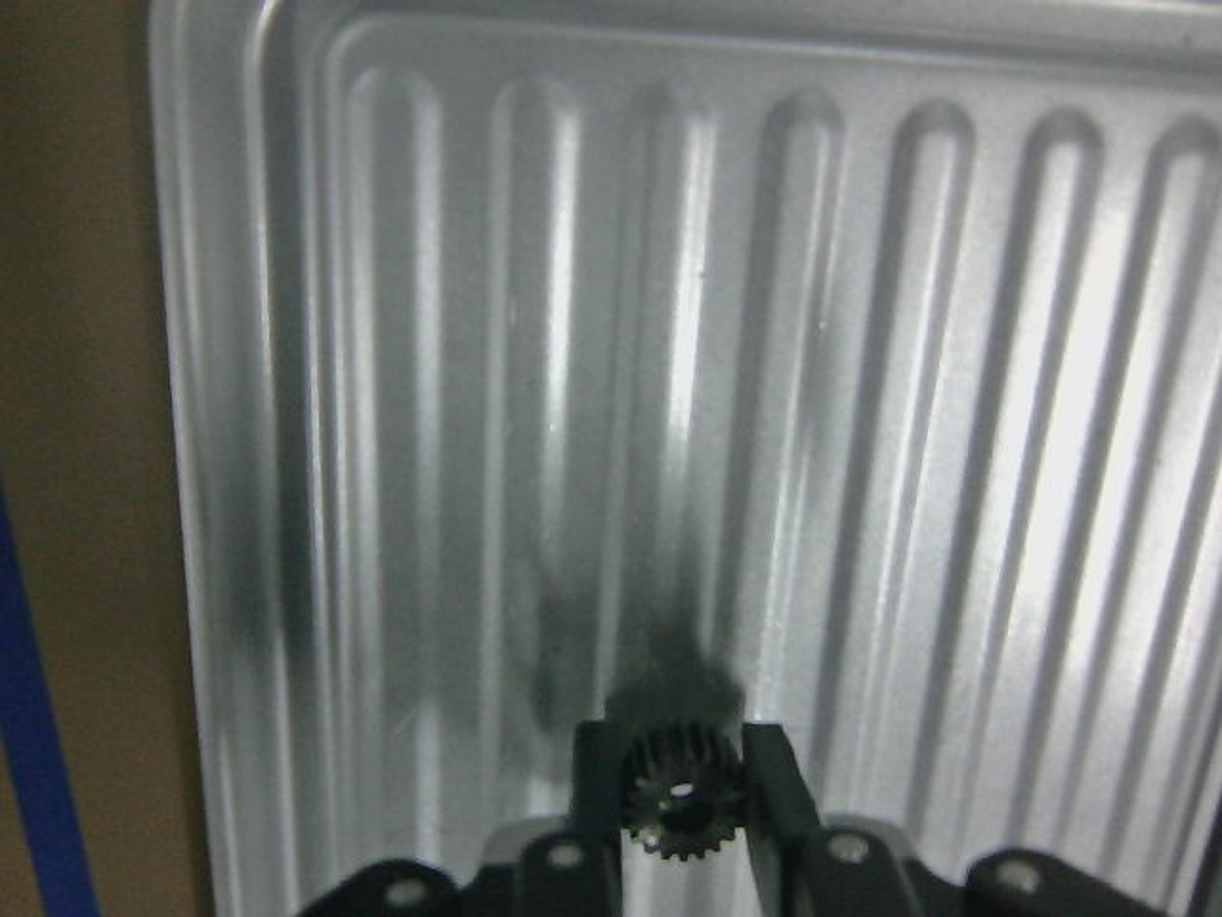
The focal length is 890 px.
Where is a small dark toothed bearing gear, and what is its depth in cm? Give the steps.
Position in the image: (680, 768)
Edges: (683, 723), (683, 860)
Span in the image = 860 − 723 = 137 px
Real span ≈ 2.2 cm
Distance from the camera = focal length × real span ÷ span in the image = 890 × 2.2 ÷ 137 = 14.3 cm
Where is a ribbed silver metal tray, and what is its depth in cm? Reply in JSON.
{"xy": [770, 342], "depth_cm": 14.3}
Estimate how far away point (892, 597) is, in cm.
15.6
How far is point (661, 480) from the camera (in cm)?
14.8
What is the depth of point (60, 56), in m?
0.126
